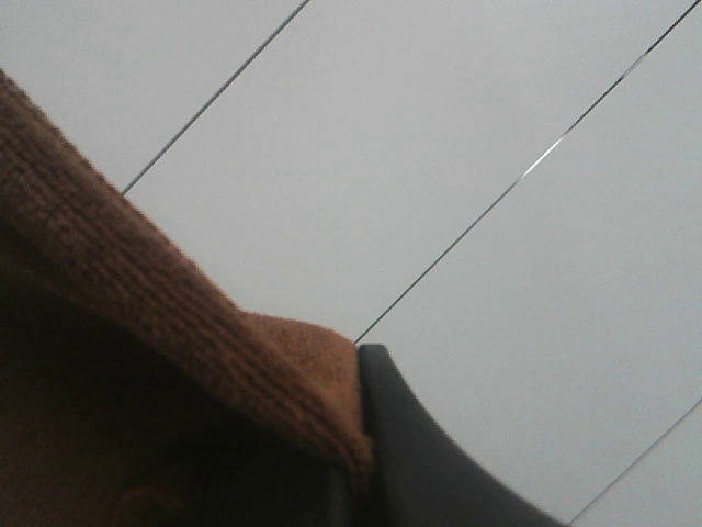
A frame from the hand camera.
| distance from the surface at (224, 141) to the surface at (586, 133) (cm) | 49.0 |
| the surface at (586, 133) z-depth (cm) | 74.0 |
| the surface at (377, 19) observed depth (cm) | 73.7 |
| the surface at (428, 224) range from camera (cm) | 76.0 |
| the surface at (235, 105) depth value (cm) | 75.8 |
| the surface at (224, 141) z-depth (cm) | 76.0 |
